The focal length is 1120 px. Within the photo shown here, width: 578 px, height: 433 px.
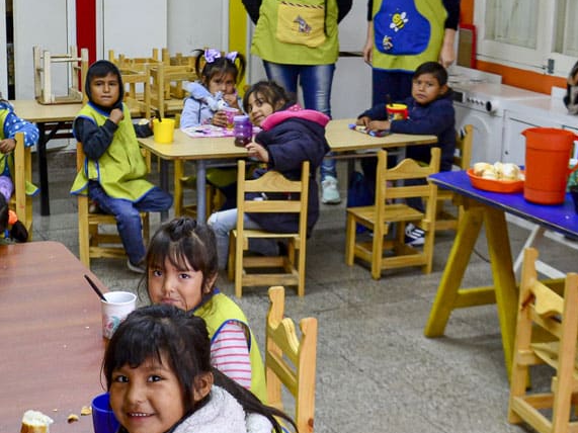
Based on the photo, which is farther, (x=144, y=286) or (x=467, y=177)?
(x=144, y=286)

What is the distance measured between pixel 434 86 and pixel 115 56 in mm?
2754

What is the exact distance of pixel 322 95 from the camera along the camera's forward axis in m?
7.36

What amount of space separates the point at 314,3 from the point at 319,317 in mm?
2483

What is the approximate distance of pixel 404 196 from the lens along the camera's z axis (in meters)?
5.96

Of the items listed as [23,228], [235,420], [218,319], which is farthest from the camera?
[23,228]

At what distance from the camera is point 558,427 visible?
13.2ft

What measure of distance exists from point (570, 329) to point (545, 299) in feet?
0.74

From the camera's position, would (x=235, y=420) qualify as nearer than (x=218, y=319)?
Yes

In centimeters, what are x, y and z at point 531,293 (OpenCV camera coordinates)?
(88, 28, 413)

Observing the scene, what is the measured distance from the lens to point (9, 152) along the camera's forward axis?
19.1 ft

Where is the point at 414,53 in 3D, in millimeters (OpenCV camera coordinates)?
(784, -1025, 7082)

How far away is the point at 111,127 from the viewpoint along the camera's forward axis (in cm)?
575

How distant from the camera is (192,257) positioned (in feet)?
9.62

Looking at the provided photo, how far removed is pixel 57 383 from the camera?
269 centimetres

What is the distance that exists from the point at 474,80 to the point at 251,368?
5.33 m

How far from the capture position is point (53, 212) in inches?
279

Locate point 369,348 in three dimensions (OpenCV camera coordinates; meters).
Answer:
(0.36, 0.59, 4.99)

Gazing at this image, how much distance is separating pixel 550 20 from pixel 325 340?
3.22 m

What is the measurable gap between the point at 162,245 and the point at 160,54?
195 inches

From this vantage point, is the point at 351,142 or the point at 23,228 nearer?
the point at 23,228

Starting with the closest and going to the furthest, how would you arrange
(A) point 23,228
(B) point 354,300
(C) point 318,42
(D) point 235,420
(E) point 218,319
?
(D) point 235,420, (E) point 218,319, (A) point 23,228, (B) point 354,300, (C) point 318,42

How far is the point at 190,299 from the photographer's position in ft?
9.64
